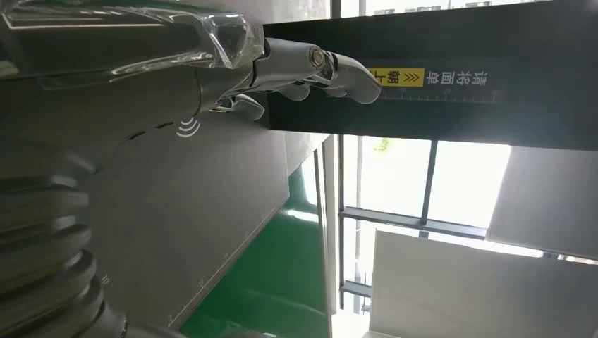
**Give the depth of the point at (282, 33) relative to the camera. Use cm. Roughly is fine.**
42 centimeters

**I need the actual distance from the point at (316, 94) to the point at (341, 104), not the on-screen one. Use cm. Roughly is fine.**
4 centimeters

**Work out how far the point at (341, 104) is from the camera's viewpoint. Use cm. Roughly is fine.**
43 centimeters

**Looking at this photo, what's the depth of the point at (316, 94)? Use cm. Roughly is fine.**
43 centimeters

